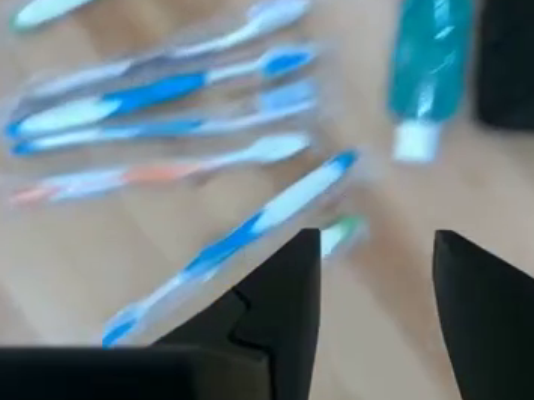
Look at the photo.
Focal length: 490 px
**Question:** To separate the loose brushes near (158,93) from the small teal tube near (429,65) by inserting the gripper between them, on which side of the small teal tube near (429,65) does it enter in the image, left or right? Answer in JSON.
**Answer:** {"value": "left"}

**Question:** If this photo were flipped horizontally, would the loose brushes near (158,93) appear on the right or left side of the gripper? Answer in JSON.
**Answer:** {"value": "right"}

